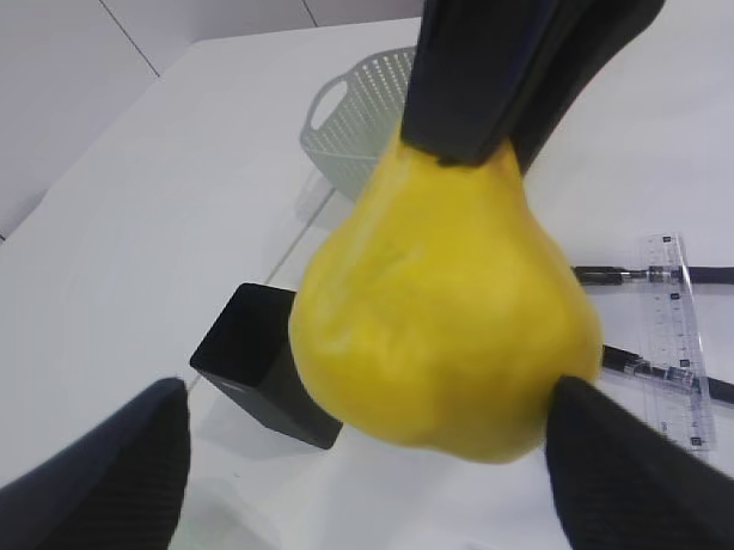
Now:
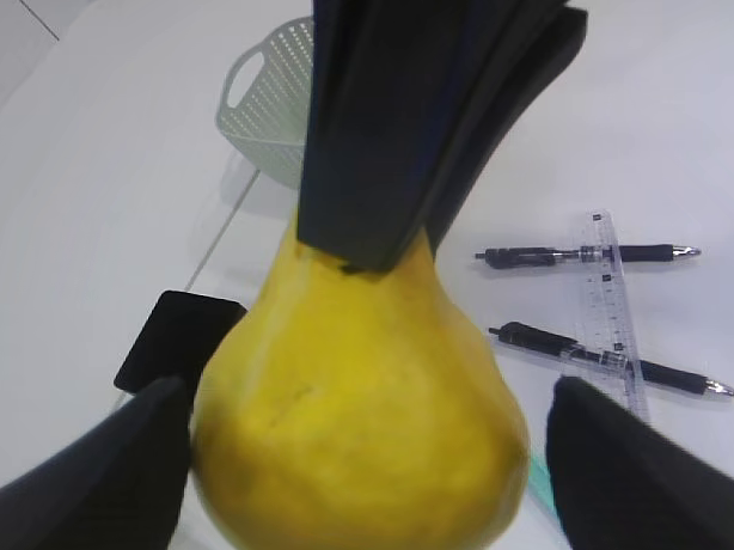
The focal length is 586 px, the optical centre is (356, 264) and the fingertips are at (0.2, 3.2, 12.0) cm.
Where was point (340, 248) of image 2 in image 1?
[440, 139]
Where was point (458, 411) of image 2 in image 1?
[537, 280]
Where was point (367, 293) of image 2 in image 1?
[461, 181]
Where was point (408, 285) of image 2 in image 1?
[497, 179]
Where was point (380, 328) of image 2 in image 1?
[471, 209]
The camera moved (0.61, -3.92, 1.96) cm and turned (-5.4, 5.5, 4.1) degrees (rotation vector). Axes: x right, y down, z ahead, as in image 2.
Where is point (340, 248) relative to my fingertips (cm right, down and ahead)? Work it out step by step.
Match in image 1: (440, 139)
Lens distortion: small
Without the rotation = (440, 139) rotated by (5.4, -5.5, -4.1) degrees = (373, 77)
Parallax in y = 77 - 248 = -171 px
Pixels from centre = 77 - 264 = -187 px
Depth = (focal length · move down - pixels from centre · move ahead) / parallax = (586 · (-3.92) - (-187) · 1.96) / (-171) = (-2297.12 - (-366.52)) / (-171) = -1930.6 / (-171) = 11.3 cm
Right of the camera = (x - centre x) · depth / focal length = (340 - 356) · 11.3 / 586 = -0.3 cm
Down from the camera = (y - centre y) · depth / focal length = (248 - 264) · 11.3 / 586 = -0.3 cm
From the fingertips = (right, down, depth) - fingertips = (-0.3, -0.3, 11.3) - (0.2, 3.2, 12.0) = (-0.5, -3.5, -0.7) cm
Is that point where the fingertips would close? no
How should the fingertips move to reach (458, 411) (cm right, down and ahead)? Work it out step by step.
Match in image 1: (537, 280)
Lens distortion: small
Without the rotation = (537, 280) rotated by (5.4, -5.5, -4.1) degrees = (476, 214)
Parallax in y = 214 - 411 = -197 px
Pixels from centre = 214 - 264 = -50 px
Depth = (focal length · move down - pixels from centre · move ahead) / parallax = (586 · (-3.92) - (-50) · 1.96) / (-197) = (-2297.12 - (-98)) / (-197) = -2199.12 / (-197) = 11.2 cm
Right of the camera = (x - centre x) · depth / focal length = (458 - 356) · 11.2 / 586 = 1.9 cm
Down from the camera = (y - centre y) · depth / focal length = (411 - 264) · 11.2 / 586 = 2.8 cm
From the fingertips = (right, down, depth) - fingertips = (1.9, 2.8, 11.2) - (0.2, 3.2, 12.0) = (1.7, -0.4, -0.8) cm
Is that point where the fingertips would close? yes
